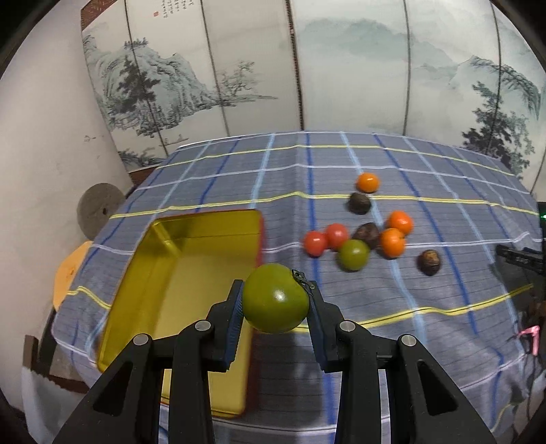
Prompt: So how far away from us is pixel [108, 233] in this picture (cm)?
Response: Maybe 35.5 cm.

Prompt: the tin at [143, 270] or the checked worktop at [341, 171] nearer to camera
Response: The nearer one is the tin.

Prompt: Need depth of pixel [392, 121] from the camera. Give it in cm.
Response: 75.4 cm.

